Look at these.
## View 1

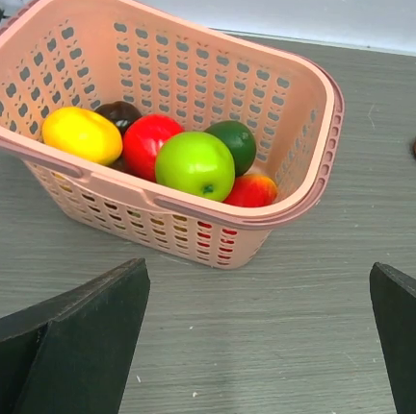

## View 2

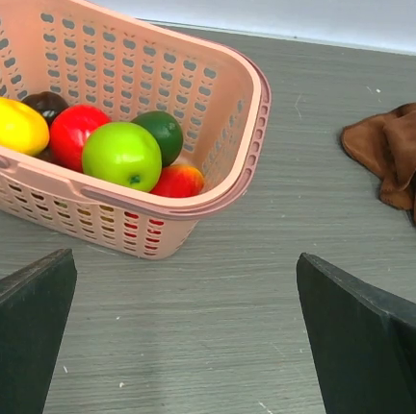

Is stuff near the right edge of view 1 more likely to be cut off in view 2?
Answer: No.
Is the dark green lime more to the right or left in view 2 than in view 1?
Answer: Left.
